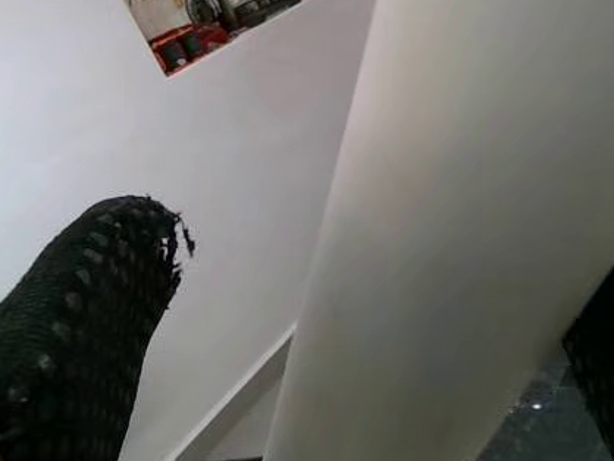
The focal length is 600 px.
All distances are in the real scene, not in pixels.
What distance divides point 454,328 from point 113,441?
43 millimetres

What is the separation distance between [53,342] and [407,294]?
0.123ft

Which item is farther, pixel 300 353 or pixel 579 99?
pixel 300 353

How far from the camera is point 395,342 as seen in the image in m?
0.068

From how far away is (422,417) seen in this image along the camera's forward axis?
0.074 metres

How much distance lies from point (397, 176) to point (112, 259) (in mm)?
39

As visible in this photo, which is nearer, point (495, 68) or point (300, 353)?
point (495, 68)

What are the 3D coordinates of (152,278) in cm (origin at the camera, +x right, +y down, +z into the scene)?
(-2.3, 0.7, 8.7)

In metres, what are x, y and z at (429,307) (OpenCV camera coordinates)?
(0.013, 0.008, 0.065)

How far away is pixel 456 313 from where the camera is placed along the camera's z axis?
0.212ft

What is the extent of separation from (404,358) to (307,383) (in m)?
0.015

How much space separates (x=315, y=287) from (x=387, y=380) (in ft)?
0.045

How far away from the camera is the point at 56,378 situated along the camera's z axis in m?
0.061

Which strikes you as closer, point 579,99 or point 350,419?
point 579,99

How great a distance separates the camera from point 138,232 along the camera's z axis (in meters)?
0.084

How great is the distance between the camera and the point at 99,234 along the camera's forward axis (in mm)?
77

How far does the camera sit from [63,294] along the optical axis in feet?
0.216

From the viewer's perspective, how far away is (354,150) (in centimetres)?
6.5

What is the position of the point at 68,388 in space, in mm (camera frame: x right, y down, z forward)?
(-25, 16, 62)

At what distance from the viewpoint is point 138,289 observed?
8.2 cm
